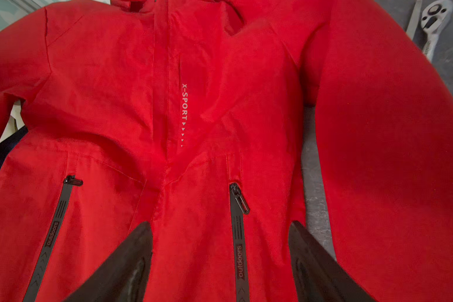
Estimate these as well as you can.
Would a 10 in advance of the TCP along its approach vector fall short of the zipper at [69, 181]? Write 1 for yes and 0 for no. 0
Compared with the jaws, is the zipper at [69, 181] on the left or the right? left
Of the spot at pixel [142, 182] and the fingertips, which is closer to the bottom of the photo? the fingertips
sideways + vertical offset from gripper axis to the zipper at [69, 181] left 9.9 in / down 5.3 in
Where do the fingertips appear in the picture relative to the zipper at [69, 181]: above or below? below
